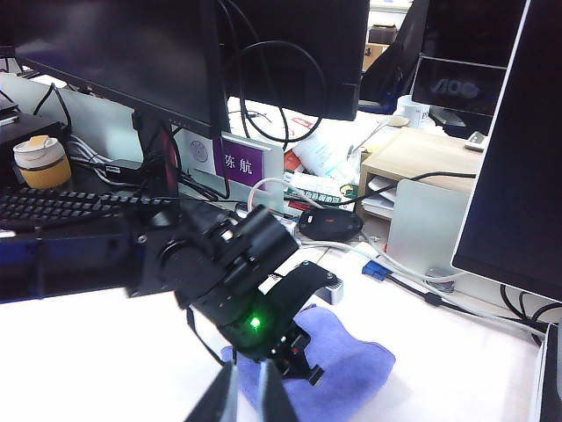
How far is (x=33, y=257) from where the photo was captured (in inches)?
10.71

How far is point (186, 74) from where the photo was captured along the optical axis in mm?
458

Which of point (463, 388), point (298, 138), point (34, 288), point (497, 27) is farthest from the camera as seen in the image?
point (298, 138)

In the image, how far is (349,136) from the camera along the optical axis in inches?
31.42

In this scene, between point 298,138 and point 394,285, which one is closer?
point 394,285

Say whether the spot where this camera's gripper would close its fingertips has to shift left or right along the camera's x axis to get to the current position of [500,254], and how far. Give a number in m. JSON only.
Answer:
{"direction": "right", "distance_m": 0.207}

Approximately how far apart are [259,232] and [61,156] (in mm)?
582

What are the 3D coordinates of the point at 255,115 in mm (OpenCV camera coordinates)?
(-66, -206, 876)

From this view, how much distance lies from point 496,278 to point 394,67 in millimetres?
1618

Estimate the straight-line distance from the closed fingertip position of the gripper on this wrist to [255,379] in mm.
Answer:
407

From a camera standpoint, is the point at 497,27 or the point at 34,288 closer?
the point at 34,288

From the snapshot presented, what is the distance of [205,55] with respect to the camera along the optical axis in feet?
1.398

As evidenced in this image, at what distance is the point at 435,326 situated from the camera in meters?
0.554

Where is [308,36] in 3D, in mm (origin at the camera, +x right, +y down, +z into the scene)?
(37, -286, 663)

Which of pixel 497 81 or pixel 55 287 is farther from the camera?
pixel 497 81

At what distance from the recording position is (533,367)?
19.73 inches

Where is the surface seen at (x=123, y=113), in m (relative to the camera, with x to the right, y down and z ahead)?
(-0.345, -0.203, 0.851)

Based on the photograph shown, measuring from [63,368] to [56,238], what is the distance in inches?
11.84

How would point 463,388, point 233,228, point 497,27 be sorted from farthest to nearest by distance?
1. point 497,27
2. point 463,388
3. point 233,228

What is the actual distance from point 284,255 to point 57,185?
0.603 metres

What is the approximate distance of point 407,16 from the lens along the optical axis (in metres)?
1.739

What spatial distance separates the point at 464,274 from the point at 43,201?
72.1 centimetres

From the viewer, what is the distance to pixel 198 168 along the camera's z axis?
2.530 feet

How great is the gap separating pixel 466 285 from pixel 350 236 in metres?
0.189

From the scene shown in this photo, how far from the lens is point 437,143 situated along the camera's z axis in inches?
29.23

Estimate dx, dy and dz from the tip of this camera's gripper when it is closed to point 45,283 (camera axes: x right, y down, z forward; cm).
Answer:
(-16.0, 1.5, 18.5)

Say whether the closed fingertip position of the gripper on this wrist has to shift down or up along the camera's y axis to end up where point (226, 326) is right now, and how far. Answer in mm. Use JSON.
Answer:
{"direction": "down", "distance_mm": 78}
